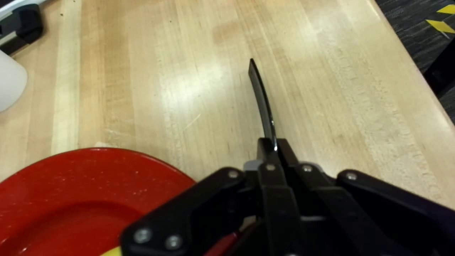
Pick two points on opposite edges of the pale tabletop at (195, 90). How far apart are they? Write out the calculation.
Physical span ≈ 35.2 cm
Edge pixels: (28, 80), (441, 105)
Span in pixels = √((441 − 28)² + (105 − 80)²) = 414 px
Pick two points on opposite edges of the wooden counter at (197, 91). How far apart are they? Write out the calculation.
Physical span ≈ 35.2 cm
Edge pixels: (28, 81), (441, 106)
Span in pixels = √((441 − 28)² + (106 − 81)²) = 414 px
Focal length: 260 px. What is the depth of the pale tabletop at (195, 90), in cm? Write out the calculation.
Distance = focal length × physical span ÷ span in pixels = 260 × 35.2 ÷ 414 = 22.1 cm
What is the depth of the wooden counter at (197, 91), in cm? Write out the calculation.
Distance = focal length × physical span ÷ span in pixels = 260 × 35.2 ÷ 414 = 22.1 cm
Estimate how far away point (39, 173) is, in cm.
18.3
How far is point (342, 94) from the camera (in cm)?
18.3
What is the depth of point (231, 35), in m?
0.23
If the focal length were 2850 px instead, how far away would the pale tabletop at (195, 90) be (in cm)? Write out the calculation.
Distance = focal length × physical span ÷ span in pixels = 2850 × 35.2 ÷ 414 = 242.3 cm
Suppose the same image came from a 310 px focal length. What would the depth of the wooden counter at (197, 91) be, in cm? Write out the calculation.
Distance = focal length × physical span ÷ span in pixels = 310 × 35.2 ÷ 414 = 26.4 cm
